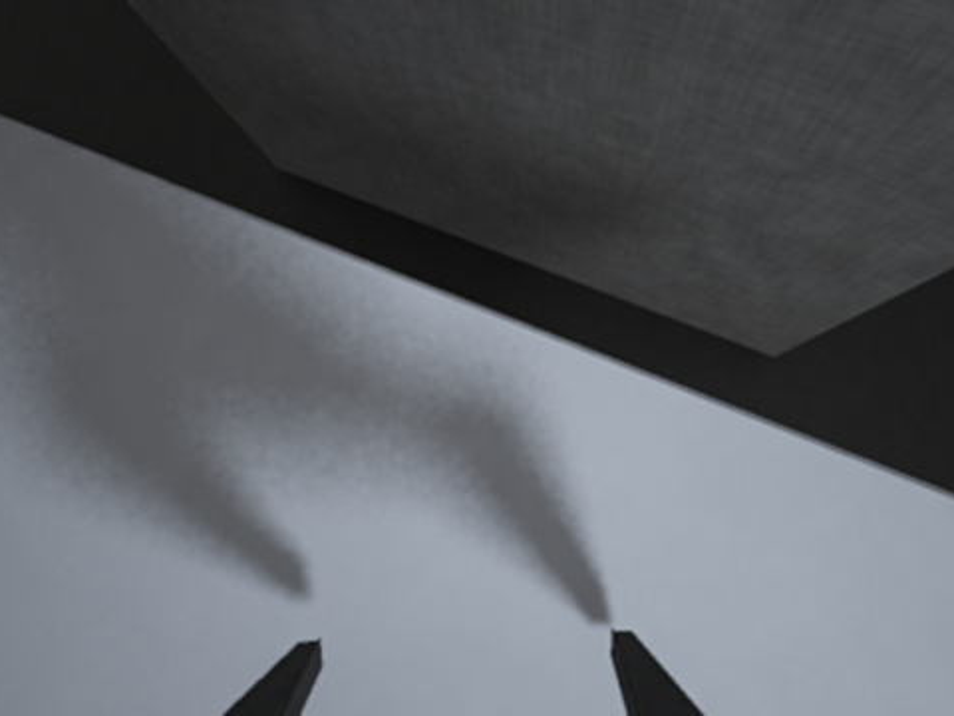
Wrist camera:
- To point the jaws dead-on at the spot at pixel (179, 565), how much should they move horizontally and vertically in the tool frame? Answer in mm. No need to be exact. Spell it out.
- left by eighty-nine millimetres, up by eleven millimetres
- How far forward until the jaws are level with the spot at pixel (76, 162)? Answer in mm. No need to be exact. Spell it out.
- eighty-three millimetres
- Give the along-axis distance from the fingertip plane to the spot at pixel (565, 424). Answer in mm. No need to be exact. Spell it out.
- thirty millimetres
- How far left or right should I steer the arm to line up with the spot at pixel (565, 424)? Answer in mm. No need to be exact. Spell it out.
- right by twenty-nine millimetres
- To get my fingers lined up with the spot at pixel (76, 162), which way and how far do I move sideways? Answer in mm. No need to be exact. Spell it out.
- left by one hundred forty-six millimetres
